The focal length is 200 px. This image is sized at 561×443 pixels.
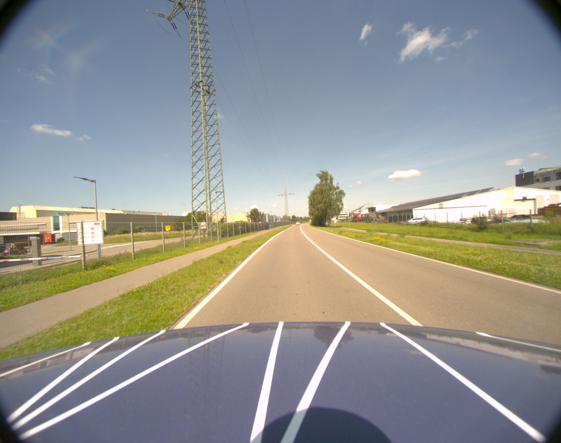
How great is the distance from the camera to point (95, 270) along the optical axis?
8823mm

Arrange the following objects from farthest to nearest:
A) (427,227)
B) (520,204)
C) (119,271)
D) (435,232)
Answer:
(520,204) > (427,227) > (435,232) > (119,271)

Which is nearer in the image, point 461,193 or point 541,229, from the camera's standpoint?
point 541,229

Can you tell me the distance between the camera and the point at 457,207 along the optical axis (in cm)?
4378

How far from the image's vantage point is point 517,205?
42.6m

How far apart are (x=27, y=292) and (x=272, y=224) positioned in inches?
2041

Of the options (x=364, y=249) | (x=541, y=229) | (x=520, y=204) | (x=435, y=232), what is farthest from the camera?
(x=520, y=204)

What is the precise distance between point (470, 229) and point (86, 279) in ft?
112

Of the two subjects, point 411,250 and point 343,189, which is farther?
point 343,189

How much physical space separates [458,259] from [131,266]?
44.8 ft

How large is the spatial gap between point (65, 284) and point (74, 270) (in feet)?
9.62

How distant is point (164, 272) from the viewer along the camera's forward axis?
7.74 meters

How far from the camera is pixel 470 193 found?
4605 centimetres

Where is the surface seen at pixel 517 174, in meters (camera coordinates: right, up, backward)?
(72.79, 15.33, -60.84)

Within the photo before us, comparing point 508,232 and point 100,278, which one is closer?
point 100,278

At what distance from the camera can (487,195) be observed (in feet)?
141

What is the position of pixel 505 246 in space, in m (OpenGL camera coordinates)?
(17.32, -1.76, -15.23)

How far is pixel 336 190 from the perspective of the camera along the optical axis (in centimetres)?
5256

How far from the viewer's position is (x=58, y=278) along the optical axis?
7451 mm

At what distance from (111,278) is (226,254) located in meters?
4.99

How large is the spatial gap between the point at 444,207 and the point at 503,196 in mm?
11798

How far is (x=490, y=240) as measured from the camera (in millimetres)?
16985

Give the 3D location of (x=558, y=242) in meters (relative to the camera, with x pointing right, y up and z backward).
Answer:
(19.73, -1.36, -14.04)
